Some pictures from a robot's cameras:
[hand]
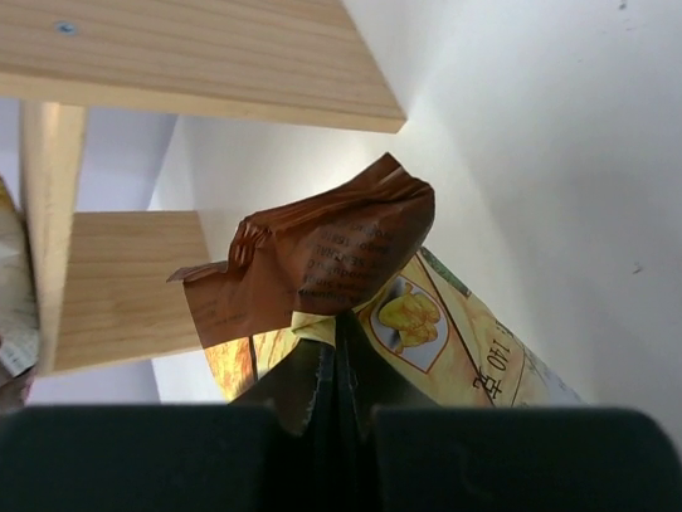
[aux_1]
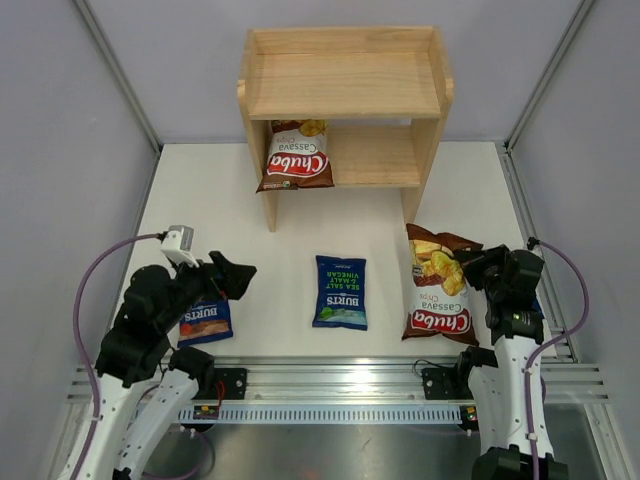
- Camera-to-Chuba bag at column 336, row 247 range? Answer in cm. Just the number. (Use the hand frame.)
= 12.5
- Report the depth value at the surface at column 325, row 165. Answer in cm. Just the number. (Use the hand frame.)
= 42.8
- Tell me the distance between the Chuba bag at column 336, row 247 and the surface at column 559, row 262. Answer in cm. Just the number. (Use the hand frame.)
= 17.7
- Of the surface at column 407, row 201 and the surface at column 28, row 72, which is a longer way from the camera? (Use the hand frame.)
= surface at column 28, row 72
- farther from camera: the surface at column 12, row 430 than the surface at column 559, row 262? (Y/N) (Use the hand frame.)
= N.
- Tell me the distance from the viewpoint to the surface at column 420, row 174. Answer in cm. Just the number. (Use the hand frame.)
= 33.6
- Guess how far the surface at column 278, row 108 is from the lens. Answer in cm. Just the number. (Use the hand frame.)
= 28.7
